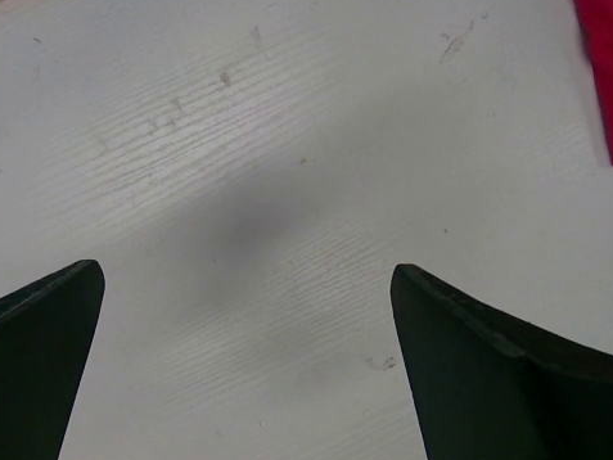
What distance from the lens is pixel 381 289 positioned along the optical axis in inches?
11.74

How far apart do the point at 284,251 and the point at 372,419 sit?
0.116 meters

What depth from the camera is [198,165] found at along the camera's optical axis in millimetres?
274

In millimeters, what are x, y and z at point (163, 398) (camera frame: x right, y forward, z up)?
(-83, 289, -99)

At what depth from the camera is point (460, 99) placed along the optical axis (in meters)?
0.289

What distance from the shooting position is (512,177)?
0.300 meters

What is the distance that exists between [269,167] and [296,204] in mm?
26

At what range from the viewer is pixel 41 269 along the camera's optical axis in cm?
27.0

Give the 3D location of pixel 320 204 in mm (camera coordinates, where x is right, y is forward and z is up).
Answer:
(8, 286, 14)

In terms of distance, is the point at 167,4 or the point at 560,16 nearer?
the point at 167,4

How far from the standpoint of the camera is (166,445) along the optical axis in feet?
0.963

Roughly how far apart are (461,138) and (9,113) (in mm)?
252

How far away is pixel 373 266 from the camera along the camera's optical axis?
0.970 feet

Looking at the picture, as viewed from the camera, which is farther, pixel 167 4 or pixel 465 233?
pixel 465 233

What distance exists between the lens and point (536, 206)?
305mm

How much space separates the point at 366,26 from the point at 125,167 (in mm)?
154

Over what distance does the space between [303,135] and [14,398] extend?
0.691ft

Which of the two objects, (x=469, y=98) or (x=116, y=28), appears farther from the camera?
(x=469, y=98)

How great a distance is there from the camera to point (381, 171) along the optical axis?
11.36 inches

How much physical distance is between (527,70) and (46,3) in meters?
0.268

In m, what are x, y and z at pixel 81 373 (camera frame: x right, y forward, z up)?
(-0.062, 0.133, -0.039)
